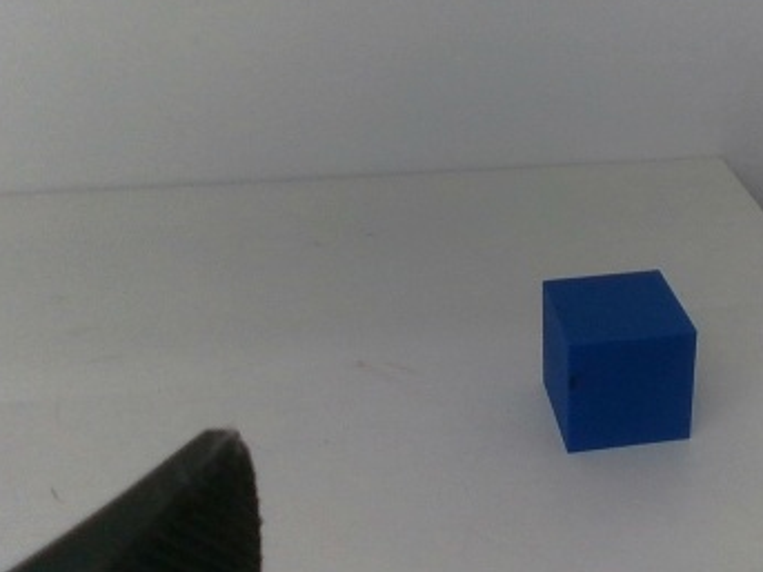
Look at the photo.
Distance from the end of the fingers to the blue cube, please.
(A) 27 cm
(B) 55 cm
A
